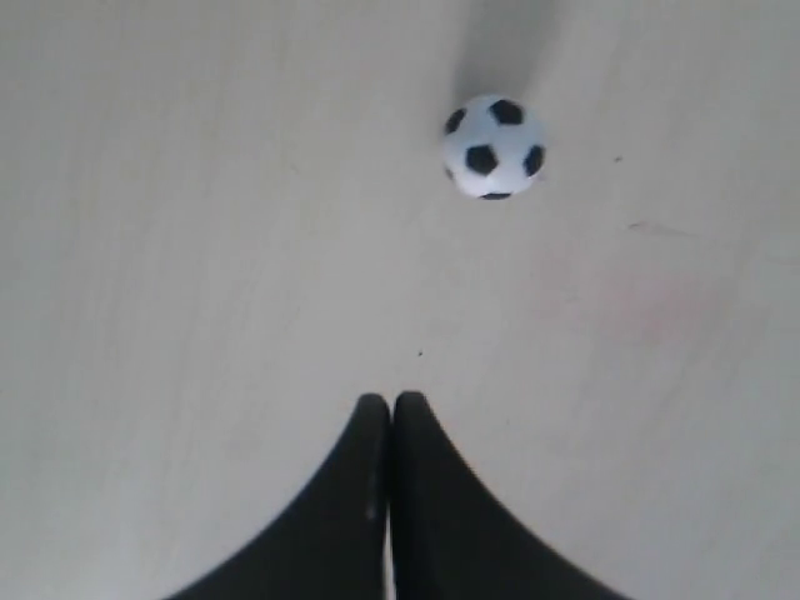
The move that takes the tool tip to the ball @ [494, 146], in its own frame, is 3 cm right, 4 cm up and 10 cm forward.
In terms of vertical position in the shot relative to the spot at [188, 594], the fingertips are further up.
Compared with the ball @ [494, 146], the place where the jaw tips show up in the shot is lower.
